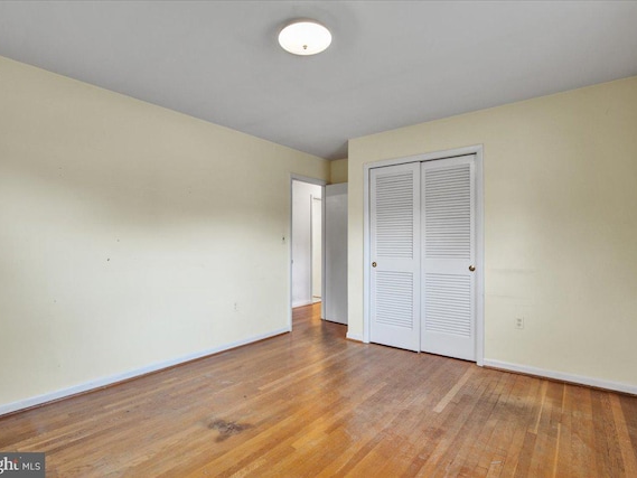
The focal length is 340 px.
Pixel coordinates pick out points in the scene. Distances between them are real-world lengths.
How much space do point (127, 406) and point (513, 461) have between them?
2.62m

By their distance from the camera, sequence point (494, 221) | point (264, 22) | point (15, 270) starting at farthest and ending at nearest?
point (494, 221) > point (15, 270) > point (264, 22)

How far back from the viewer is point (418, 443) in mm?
2059

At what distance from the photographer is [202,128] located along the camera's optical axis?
12.0 feet

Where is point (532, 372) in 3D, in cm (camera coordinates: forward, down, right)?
(303, 120, 194)

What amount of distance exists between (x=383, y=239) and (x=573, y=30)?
97.4 inches

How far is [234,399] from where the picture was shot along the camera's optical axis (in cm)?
269

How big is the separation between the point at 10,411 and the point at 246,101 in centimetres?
299

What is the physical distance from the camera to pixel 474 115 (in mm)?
3371

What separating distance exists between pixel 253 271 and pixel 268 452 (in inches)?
96.5

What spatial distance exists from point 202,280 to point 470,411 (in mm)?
2775

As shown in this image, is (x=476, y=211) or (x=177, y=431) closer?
(x=177, y=431)

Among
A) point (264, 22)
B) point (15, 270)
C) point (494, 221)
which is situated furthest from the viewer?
point (494, 221)

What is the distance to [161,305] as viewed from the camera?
3334 mm

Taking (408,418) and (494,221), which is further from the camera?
(494,221)

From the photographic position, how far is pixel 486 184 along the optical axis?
329 centimetres

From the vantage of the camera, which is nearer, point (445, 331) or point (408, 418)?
point (408, 418)

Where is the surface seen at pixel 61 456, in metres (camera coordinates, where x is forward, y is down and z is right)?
(1.99, 1.25, -1.48)

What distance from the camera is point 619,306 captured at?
2.66 m

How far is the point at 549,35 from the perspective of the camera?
6.90 feet

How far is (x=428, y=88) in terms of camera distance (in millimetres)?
2864

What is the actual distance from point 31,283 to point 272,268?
2447mm

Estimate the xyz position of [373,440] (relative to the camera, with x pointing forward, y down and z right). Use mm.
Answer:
(2098, 1246, 342)
